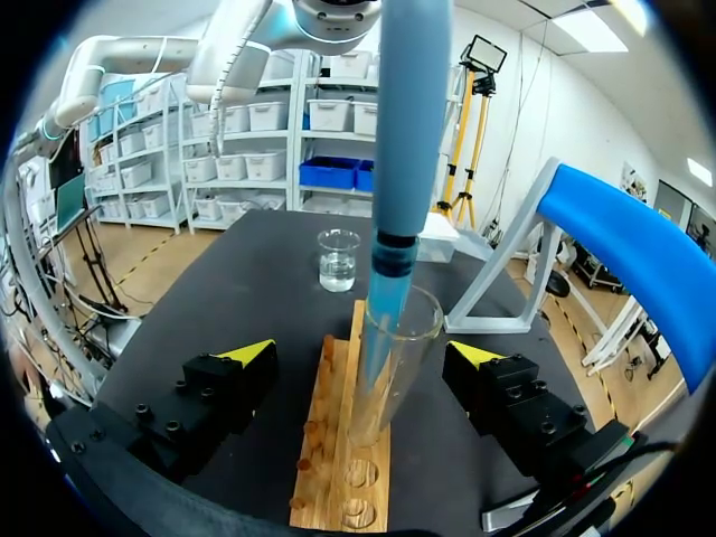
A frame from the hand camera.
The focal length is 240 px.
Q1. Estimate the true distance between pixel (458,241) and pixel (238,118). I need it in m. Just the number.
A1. 1.907

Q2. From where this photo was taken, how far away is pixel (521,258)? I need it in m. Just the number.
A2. 2.283

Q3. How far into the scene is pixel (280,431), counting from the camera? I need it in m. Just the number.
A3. 0.181

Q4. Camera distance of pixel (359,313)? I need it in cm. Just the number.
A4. 22.3

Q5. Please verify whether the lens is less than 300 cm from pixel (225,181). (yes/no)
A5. yes

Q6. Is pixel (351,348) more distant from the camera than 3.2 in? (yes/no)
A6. yes

